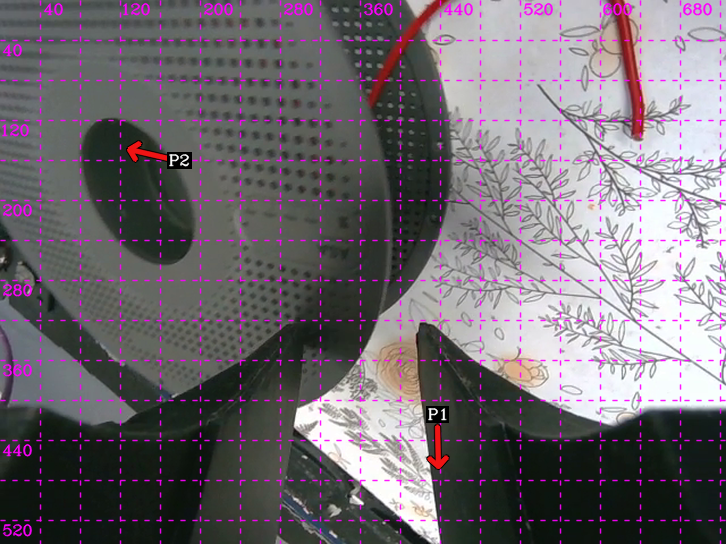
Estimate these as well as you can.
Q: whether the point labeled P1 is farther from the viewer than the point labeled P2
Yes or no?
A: No.
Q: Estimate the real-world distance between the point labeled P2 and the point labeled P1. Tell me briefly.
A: That's roughly 15.8 cm.
